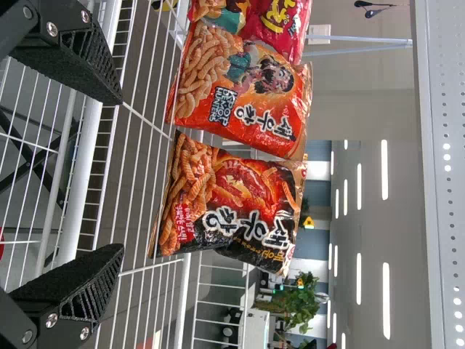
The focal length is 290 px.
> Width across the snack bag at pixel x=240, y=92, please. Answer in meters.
~0.198 m
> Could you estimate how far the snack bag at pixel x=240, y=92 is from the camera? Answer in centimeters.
~40.4 cm
